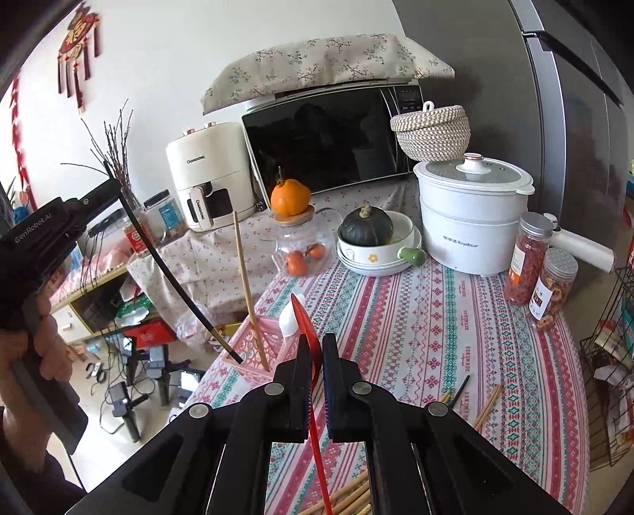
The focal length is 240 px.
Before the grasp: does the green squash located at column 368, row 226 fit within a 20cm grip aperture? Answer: Yes.
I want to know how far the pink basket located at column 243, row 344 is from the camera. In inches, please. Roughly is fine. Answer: Roughly 11in.
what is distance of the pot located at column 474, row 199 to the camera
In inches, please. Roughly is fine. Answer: Roughly 12in.
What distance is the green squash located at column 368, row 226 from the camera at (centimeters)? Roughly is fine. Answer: Roughly 42cm.
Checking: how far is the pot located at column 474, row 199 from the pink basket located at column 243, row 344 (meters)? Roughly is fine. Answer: Roughly 0.38m.
